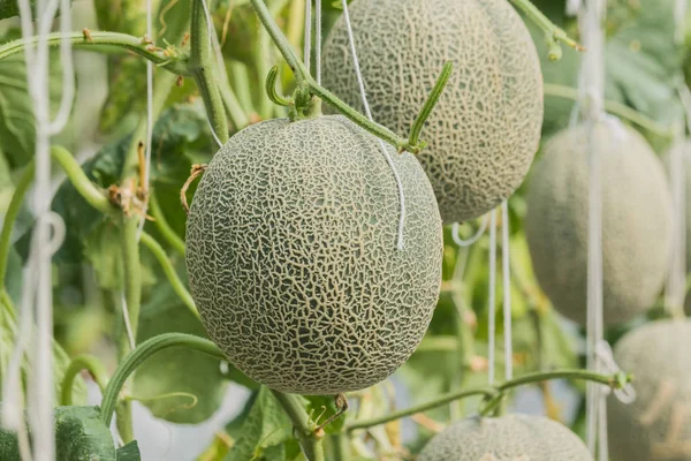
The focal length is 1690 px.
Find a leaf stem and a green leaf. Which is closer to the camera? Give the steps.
Leaf stem: pixel (423, 407), depth ≈ 104.7 cm
Green leaf: pixel (176, 365), depth ≈ 126.3 cm
Depths: 104.7 < 126.3
Closer to the camera: leaf stem
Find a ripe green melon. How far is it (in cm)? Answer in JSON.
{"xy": [313, 255], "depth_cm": 85.7}
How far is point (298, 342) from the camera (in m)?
0.87
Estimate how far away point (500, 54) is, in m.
1.01
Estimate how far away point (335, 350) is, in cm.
86.9
